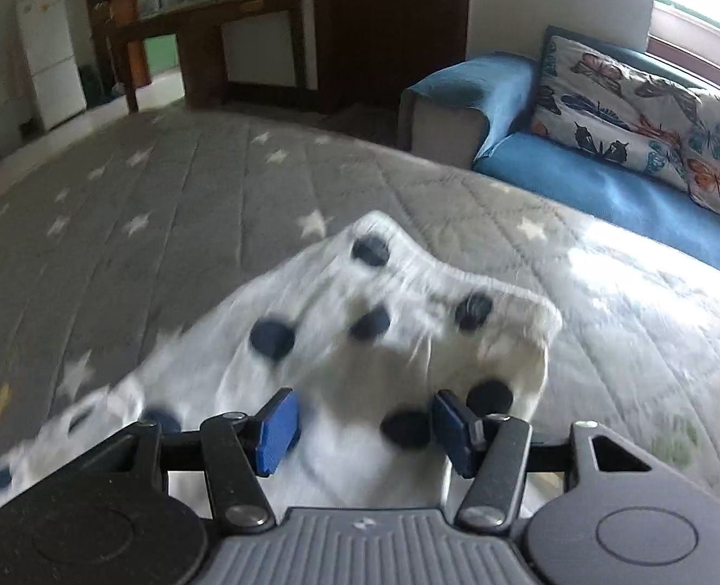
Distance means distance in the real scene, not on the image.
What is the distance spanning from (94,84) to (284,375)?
4.619 metres

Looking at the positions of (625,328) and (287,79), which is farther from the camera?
(287,79)

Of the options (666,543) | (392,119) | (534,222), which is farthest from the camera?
(392,119)

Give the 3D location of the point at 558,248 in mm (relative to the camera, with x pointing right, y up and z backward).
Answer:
(130, 30, -242)

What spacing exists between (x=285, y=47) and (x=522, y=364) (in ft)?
8.108

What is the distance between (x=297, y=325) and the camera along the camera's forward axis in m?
0.172

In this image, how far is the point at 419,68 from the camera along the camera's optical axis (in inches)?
74.85

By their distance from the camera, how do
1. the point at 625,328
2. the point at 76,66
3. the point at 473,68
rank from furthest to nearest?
the point at 76,66
the point at 473,68
the point at 625,328

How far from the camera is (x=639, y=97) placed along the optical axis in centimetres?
104.2

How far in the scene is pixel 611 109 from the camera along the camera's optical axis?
3.605ft

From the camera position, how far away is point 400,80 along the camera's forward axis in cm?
200.5

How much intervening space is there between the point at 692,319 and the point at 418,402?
0.651 feet

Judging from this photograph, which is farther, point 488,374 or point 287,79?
point 287,79

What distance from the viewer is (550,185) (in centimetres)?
95.4

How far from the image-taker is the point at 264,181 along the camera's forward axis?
0.304 metres

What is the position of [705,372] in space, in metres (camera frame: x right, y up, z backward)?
(0.199, -0.044, -0.167)

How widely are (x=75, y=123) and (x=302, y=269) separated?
13.424ft

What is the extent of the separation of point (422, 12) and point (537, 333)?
6.984ft

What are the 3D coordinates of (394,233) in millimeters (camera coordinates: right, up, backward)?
(17, 29, -201)

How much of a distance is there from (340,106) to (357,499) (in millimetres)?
2456

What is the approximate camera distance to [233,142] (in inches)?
14.41

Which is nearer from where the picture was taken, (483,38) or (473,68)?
(473,68)

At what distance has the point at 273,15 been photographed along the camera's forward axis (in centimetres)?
193.6
